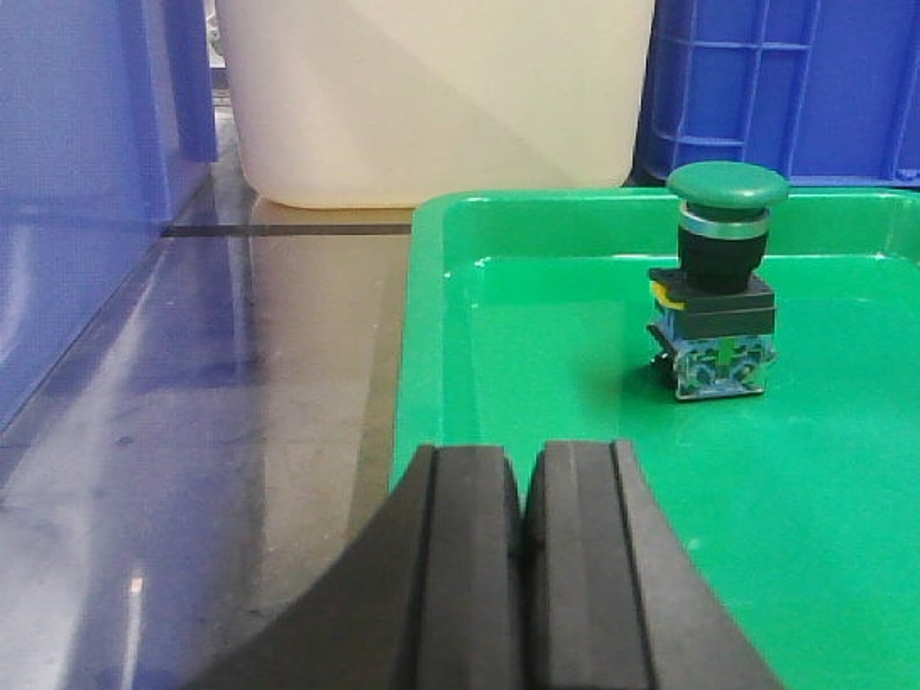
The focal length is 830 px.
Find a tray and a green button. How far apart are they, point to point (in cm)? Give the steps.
Tray: pixel (876, 511), depth ~ 23.9 cm
Green button: pixel (716, 185), depth ~ 26.0 cm
Difference in the image plane ~ 10.4 cm
Depth difference = 26.0 - 23.9 = 2.1 cm
Distance = sqrt(difference in the image plane**2 + depth difference**2) = sqrt(10.4**2 + 2.1**2) = 10.6 cm
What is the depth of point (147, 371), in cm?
30.0
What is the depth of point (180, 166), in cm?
43.4
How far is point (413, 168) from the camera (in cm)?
44.5
